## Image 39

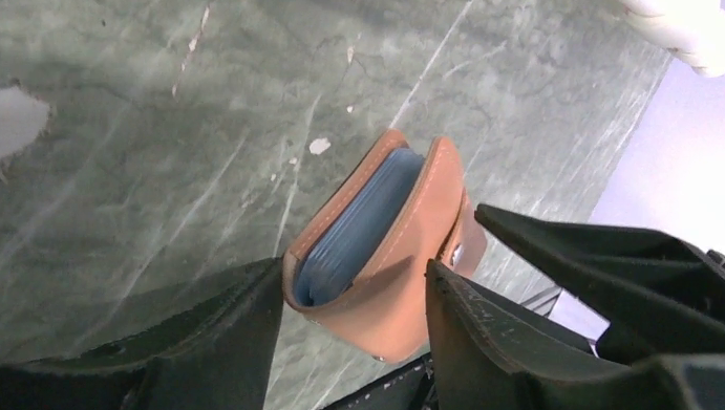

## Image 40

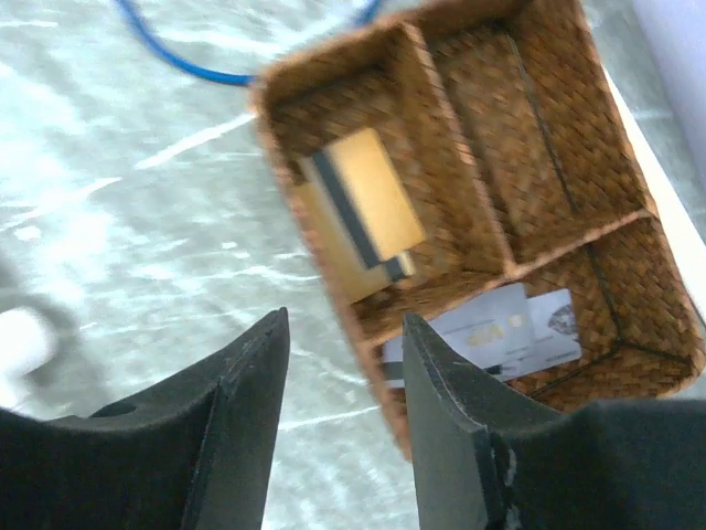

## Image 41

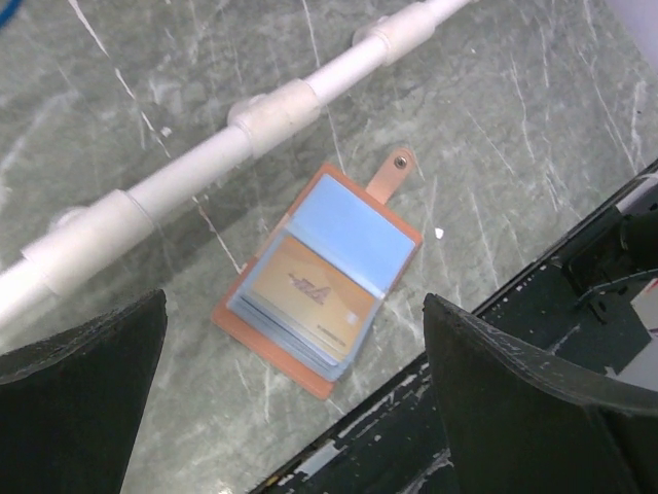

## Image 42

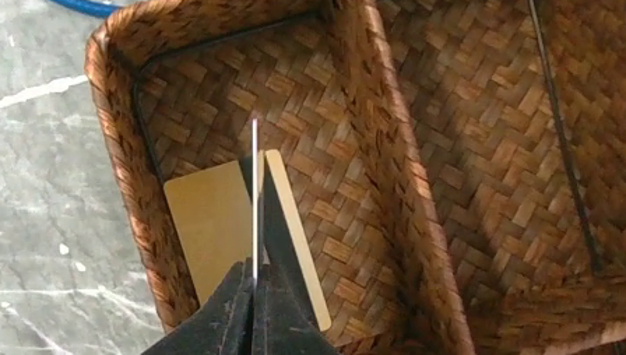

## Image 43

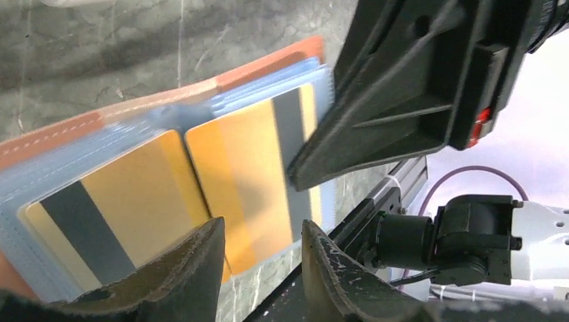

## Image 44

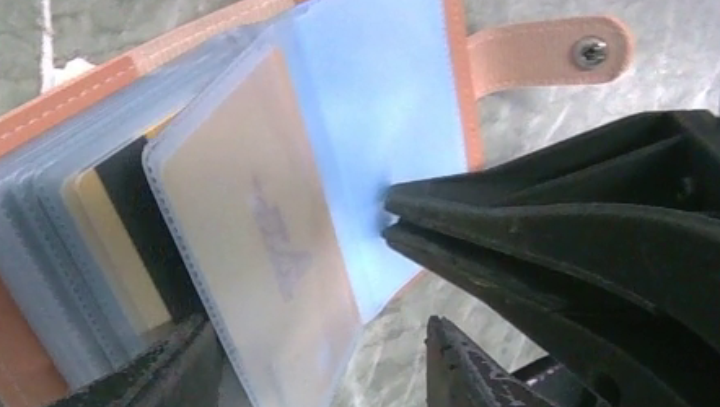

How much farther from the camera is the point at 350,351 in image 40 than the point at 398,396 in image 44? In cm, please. 7.9 cm.
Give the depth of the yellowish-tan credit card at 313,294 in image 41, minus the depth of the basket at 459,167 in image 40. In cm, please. 5.6 cm.
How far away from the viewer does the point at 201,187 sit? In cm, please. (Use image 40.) 31.1 cm.
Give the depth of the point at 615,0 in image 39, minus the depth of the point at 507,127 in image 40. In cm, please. -17.7 cm.
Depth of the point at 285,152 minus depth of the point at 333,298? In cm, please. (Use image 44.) -2.8 cm.
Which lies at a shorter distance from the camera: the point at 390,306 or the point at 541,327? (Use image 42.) The point at 541,327.
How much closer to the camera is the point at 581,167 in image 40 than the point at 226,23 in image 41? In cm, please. 6.4 cm.
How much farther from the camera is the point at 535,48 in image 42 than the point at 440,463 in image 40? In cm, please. 21.0 cm.
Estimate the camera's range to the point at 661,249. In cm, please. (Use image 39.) 17.5 cm.
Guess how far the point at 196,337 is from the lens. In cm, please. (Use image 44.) 12.3 cm.
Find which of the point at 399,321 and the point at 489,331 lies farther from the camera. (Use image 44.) The point at 489,331.
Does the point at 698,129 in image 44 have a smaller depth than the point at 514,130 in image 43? Yep.
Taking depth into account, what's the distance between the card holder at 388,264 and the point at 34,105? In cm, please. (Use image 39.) 10.2 cm.
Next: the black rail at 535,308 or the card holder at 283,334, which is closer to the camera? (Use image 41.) The card holder.
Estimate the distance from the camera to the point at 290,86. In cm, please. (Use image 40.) 27.7 cm.
